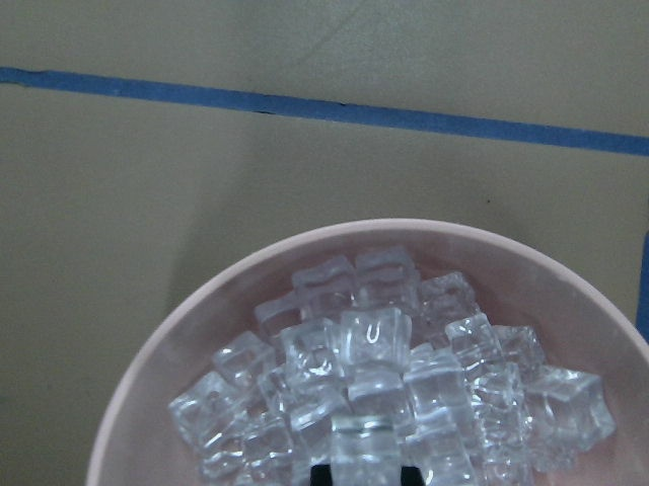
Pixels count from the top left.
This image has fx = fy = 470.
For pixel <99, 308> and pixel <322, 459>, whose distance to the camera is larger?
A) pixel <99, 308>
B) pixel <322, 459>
A
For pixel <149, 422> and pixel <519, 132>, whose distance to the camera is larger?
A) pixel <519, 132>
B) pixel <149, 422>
A
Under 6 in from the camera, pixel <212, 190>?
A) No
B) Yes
A
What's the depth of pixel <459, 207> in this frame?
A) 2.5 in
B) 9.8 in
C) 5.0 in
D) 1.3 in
B
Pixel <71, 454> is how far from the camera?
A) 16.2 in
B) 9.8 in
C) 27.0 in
B
